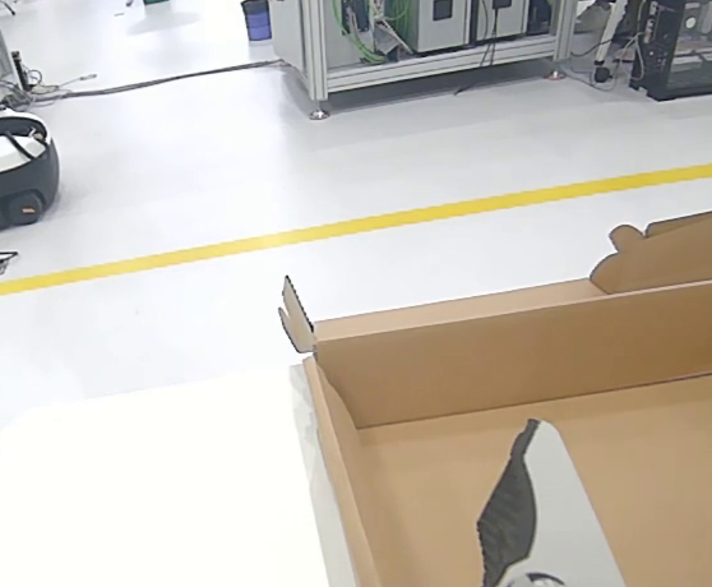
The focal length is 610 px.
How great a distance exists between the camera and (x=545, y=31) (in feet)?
10.710

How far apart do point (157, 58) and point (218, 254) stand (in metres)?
2.724

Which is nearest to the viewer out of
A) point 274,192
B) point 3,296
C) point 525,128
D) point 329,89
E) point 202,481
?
point 202,481

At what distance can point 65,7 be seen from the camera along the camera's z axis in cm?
563.6

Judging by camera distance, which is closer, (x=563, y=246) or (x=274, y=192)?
(x=563, y=246)

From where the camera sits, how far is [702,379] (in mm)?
456

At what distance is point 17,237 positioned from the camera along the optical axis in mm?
2216

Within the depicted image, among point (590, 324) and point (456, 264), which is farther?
point (456, 264)

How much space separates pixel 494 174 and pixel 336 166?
58.3 cm

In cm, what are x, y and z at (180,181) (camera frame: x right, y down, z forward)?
(-71.8, -47.2, 254.6)

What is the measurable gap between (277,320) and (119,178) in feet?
4.432

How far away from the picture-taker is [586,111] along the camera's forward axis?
2.864 meters

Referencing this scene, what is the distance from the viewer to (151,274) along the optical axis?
6.405 ft

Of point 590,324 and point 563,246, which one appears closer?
point 590,324

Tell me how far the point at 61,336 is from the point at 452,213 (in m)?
1.319

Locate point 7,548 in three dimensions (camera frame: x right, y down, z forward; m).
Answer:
(-0.216, 0.158, 0.331)

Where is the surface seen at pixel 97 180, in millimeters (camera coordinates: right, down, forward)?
(-1120, -516, 2620)

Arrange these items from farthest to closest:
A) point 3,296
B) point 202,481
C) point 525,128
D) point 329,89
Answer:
point 329,89 → point 525,128 → point 3,296 → point 202,481

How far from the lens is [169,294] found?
72.83 inches

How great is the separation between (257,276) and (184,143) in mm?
1275

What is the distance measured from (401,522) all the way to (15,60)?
14.084 feet

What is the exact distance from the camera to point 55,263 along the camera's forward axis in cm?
204.3

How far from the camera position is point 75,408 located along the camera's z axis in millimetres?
439
